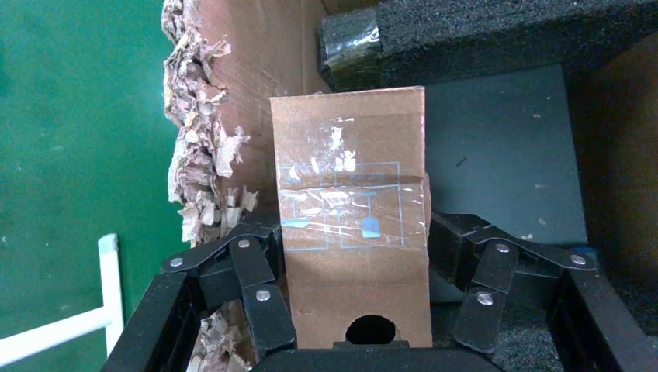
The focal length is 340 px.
Looking through the camera, the point at 114,155 is about 29.6 cm away.
From the lens, the point at 71,83 is about 30.3 cm away.
The point at 58,63 appears at a camera distance of 30.5 cm.
The distance separating the point at 58,63 and the point at 517,215 is roughly 44.3 cm.
The direct distance between the point at 112,266 and the point at 114,155 works out to 9.8 cm.
In this image, the depth of the point at 517,215 is roughly 31.1 cm.
